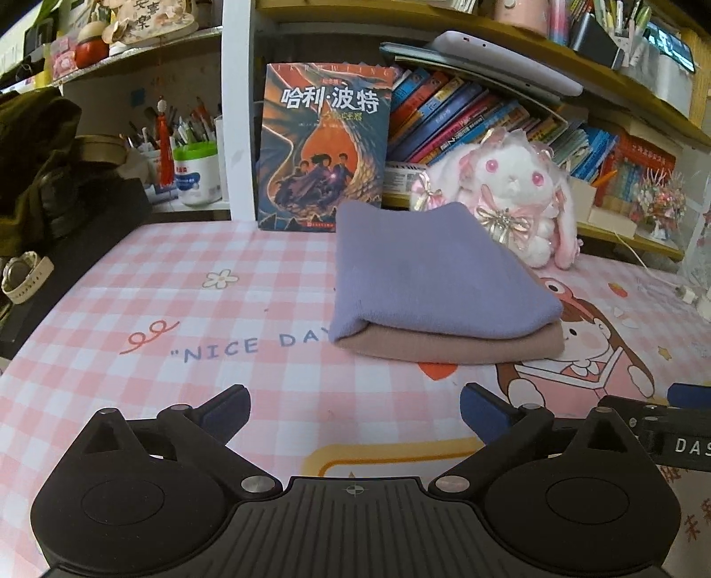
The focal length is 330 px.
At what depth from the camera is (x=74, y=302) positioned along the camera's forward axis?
28.5cm

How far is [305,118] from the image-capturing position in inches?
14.41

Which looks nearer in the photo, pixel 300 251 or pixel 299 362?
pixel 299 362

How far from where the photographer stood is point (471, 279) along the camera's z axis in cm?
28.2

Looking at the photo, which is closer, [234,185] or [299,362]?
[299,362]

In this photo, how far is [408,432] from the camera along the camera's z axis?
20.8 cm

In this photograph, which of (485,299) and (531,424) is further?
(485,299)

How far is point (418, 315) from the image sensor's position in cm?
23.1

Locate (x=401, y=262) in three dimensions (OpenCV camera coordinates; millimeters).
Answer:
(39, -38, 283)

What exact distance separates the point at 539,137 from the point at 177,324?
0.599m

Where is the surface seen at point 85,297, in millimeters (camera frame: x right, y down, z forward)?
(-320, -12, 295)

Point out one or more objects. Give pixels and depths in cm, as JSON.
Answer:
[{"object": "purple garment", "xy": [427, 276], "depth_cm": 27.5}, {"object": "upright book", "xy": [325, 147], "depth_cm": 37.8}, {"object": "tan garment", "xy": [445, 349], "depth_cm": 24.7}]

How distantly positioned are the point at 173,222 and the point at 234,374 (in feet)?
1.133

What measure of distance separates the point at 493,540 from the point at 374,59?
0.672m

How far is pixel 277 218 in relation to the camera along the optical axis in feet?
1.396

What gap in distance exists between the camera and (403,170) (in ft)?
1.480

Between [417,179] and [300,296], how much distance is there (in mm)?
258

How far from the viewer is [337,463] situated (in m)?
0.187
